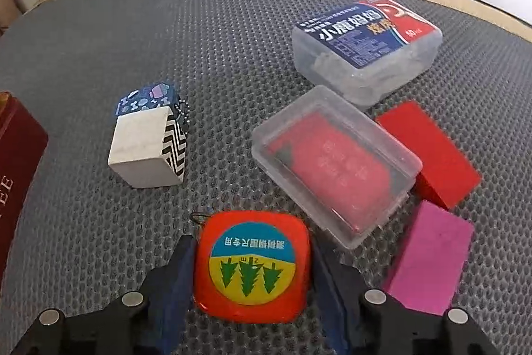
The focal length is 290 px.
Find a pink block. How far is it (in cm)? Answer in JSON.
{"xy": [429, 259], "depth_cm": 9.6}
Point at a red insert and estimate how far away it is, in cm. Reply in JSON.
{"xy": [335, 164], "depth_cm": 11.9}
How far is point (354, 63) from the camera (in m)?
0.133
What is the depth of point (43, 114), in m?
0.199
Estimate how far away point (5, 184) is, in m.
0.133
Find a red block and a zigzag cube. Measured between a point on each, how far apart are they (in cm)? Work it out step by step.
Red block: at (429, 150), depth ≈ 12.1 cm
Zigzag cube: at (148, 150), depth ≈ 12.3 cm
Difference in the image plane ≈ 13.0 cm
Depth difference = 12.3 - 12.1 = 0.2 cm
Straight-line distance = √(difference in the image plane² + depth difference²) = √(13.0² + 0.2²) = 13.0 cm
